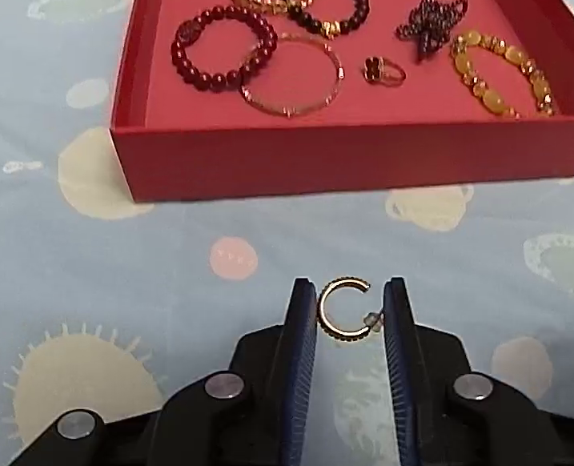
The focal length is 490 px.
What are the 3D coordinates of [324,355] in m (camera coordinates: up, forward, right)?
(-0.047, 0.184, 0.014)

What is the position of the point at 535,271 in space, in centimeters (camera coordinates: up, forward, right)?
(-2.1, 20.6, 11.3)

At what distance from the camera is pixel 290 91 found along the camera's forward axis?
24.4cm

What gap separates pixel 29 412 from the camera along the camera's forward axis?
0.162 m

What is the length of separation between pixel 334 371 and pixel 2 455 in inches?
5.29

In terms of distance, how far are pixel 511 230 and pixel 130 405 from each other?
0.182 m

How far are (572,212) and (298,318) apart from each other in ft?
0.611

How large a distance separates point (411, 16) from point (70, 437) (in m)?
0.293

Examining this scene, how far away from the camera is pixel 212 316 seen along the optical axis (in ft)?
0.616

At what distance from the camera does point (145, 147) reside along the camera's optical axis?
173 mm

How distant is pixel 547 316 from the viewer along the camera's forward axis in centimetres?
19.6

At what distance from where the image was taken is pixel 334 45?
0.265 meters

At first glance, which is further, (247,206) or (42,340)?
(247,206)

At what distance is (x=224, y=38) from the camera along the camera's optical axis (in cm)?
26.0

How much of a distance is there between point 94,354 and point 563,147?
22.4cm

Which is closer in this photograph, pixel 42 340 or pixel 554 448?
pixel 554 448

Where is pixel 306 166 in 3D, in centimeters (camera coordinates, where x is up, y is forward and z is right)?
(2.7, 19.6, 0.8)

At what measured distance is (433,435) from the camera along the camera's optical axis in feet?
0.243

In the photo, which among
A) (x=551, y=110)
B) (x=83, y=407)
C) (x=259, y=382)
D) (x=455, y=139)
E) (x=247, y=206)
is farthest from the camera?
(x=551, y=110)

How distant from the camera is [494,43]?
0.271 m

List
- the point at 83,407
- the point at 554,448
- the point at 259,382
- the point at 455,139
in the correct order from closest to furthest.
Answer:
the point at 554,448
the point at 259,382
the point at 83,407
the point at 455,139

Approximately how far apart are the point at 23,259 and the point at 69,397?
62mm

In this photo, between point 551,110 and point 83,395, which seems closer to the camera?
point 83,395
